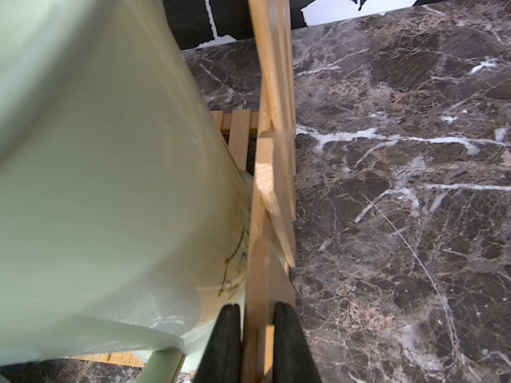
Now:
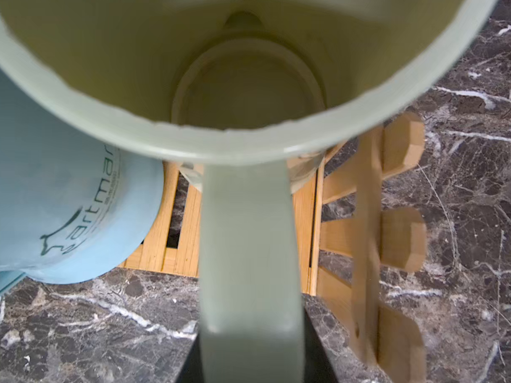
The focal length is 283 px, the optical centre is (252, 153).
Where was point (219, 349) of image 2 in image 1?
moved
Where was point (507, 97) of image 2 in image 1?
[492, 138]
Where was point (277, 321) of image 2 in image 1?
moved
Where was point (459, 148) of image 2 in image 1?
[441, 203]
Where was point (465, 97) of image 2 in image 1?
[441, 144]
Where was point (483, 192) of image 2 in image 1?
[480, 255]
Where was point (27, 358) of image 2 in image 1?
out of view
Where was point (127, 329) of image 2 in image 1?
out of view
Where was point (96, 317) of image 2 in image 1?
out of view
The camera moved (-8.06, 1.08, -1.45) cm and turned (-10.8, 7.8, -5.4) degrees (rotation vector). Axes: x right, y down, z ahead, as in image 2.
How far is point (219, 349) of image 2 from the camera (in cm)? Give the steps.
Same point in image 1: it moved, so can't triangulate
Depth by eye ≈ 5.3 cm
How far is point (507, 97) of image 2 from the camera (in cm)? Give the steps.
Same point in image 1: (492, 138)
Lens distortion: small
With the camera's turn undone = (492, 138) rotated by (10.8, -7.8, 5.4) degrees = (439, 107)
Shift in x = 439 - 507 = -68 px
Pixels from centre = 439 - 252 = 187 px
Depth = (focal length * move right - pixels from centre * move ahead) / shift = (283 * (-8.06) - 187 * (-1.45)) / (-68) = (-2280.98 - (-271.15)) / (-68) = -2009.83 / (-68) = 29.6 cm
